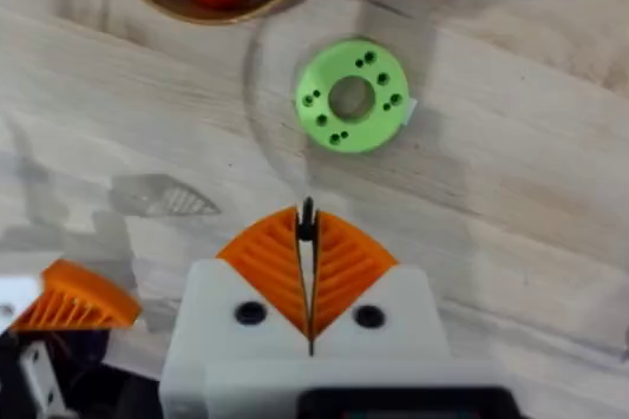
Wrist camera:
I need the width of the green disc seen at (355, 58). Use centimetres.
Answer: Close to 8.8 cm.
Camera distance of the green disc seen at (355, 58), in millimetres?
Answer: Somewhere near 328 mm.
